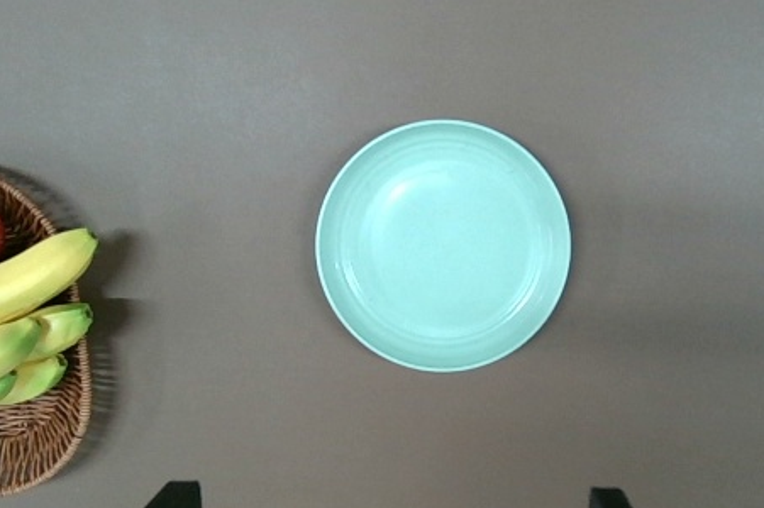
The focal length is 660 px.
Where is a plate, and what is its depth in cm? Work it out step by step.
Location: (441, 234)
Endpoints: (315, 246), (570, 246)
Size in pixels = 570 − 315 = 255 px
True size ≈ 19.9 cm
Distance = focal length × true size ÷ size in pixels = 660 × 19.9 ÷ 255 = 51.5 cm
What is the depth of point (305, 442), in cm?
57.1
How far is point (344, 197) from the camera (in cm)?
51.8
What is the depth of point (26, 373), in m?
0.500
